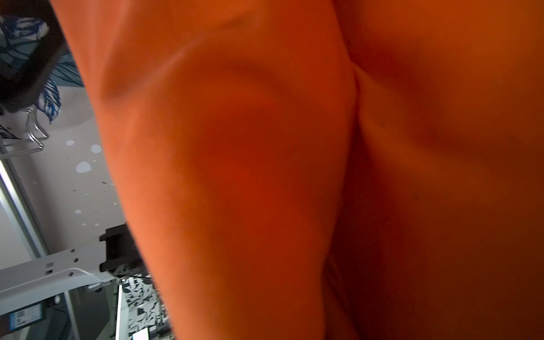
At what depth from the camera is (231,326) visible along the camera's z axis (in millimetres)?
49

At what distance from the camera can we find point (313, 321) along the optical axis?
0.06m

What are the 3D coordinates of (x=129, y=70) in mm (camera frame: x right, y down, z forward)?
(-39, -25, 52)

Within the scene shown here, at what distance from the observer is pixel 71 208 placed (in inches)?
20.62

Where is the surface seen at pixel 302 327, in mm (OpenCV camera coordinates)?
(9, 42, 54)

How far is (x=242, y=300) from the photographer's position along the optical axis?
1.97 inches

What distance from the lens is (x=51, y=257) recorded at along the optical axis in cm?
29.8

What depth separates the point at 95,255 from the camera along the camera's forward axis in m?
0.31

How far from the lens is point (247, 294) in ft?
0.17

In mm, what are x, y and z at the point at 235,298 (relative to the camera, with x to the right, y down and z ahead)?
(-9, 32, 50)

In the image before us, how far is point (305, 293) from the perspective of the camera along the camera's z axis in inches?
2.24

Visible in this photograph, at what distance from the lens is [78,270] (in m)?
0.30
